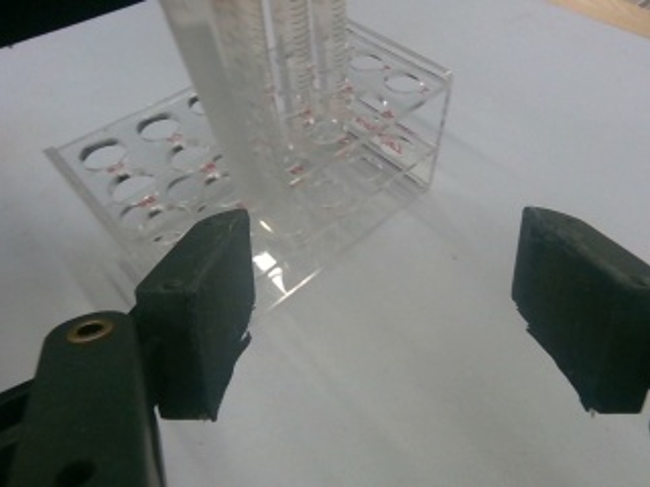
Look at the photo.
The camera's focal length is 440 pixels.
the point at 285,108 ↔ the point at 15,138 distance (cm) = 20.7
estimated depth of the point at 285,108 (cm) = 19.3
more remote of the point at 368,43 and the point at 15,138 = point at 15,138
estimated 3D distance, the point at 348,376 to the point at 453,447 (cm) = 5.0
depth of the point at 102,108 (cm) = 30.9
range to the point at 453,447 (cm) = 16.9
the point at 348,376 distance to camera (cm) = 18.9
